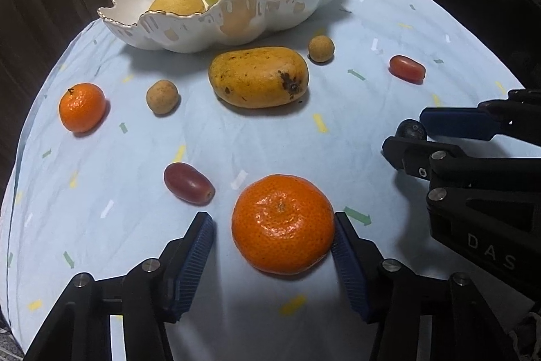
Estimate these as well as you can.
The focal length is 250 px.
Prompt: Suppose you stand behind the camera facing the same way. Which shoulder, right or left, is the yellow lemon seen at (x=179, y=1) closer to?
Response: left

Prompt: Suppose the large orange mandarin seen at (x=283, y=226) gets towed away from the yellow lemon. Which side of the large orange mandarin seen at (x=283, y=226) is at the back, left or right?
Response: left

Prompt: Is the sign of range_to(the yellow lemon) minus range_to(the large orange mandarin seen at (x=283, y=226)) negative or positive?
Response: positive

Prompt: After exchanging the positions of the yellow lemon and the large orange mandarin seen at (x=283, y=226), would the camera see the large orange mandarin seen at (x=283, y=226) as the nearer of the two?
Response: no

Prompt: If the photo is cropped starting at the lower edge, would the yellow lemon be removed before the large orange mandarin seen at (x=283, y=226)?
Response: no

